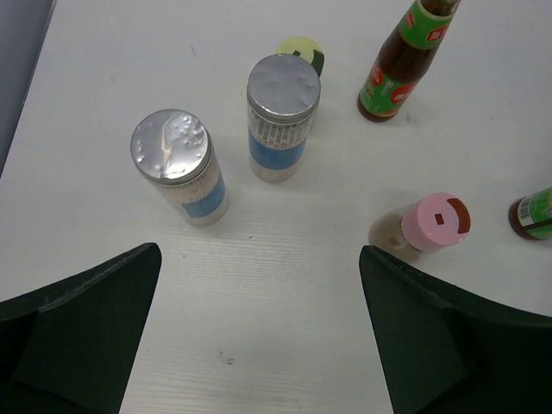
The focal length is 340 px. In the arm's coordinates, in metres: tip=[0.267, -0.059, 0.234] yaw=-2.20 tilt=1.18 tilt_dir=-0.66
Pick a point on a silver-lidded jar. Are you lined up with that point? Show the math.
Silver-lidded jar: pixel (177, 168)
Going straight down, the gripper lands at: (254, 289)
Gap right in the image ≈ -0.057 m
Gap up in the image ≈ 0.071 m
Image right, in the arm's axes = (cos(yaw), sin(yaw)) = (cos(-2.20), sin(-2.20)) = (-0.589, -0.808)
Image up, in the arm's axes = (-sin(yaw), cos(yaw)) = (0.808, -0.589)
Move = gap right · image right + gap up · image up = -0.057 · (-0.589, -0.808) + 0.071 · (0.808, -0.589) = (0.091, 0.004) m
New position = tip + move = (0.267, -0.059) + (0.091, 0.004) = (0.358, -0.055) m
Length of the move = √(0.091² + 0.004²) = 0.091 m
Lined up (within 0.02 m)? 0.091 ≥ 0.02, so no
